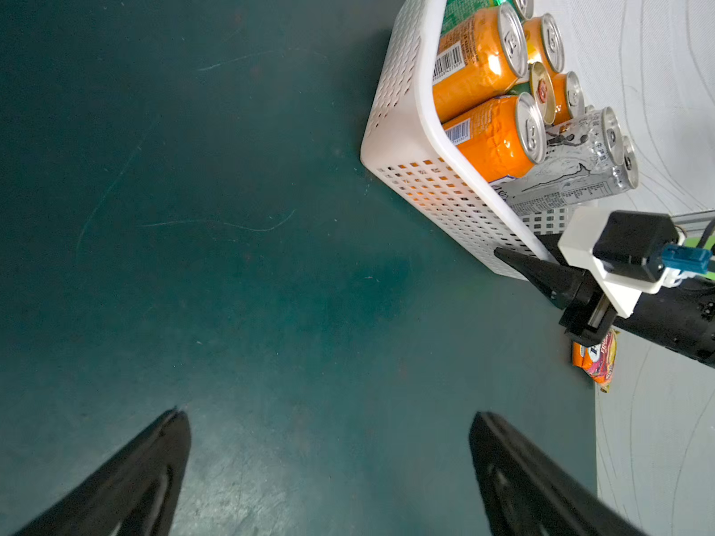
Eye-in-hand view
Operator: Compared with the jaws, is the basket located at (399, 115) on the left or the right?
Robot: right
Operator: What is the forward (approach-axis) distance from the jaw tips to the basket located at (399, 115)? [metres] A rough figure will do. Leave out the unit.
Robot: 0.18
